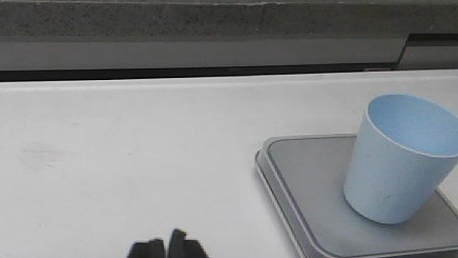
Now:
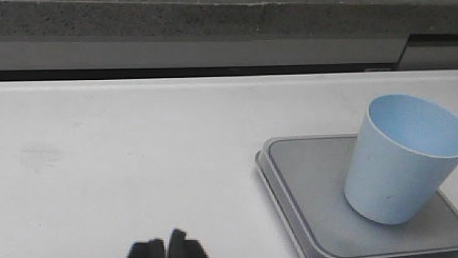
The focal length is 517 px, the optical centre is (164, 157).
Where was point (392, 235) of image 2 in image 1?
[391, 234]
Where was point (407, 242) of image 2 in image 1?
[406, 242]
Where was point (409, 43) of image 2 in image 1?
[408, 43]
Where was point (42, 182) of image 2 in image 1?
[42, 182]
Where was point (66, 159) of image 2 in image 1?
[66, 159]
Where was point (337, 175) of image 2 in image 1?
[337, 174]
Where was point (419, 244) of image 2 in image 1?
[419, 244]
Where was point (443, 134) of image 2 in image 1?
[443, 133]
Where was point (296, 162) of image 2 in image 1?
[296, 162]
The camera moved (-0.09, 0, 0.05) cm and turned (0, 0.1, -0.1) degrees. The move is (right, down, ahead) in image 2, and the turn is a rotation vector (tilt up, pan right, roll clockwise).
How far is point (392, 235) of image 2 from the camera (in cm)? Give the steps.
In image 1: (391, 234)
Lens distortion: small
Corrected for the turn = (391, 234) rotated by (0, -0.1, 0.1) degrees = (390, 234)
Parallax in x = 390 - 392 = -2 px, too small to triangulate
Depth: about 40.6 cm
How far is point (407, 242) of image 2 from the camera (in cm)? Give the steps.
In image 1: (406, 242)
Lens distortion: small
Corrected for the turn = (406, 242) rotated by (0, -0.1, 0.1) degrees = (405, 242)
Parallax in x = 405 - 407 = -2 px, too small to triangulate
Depth: about 40.3 cm
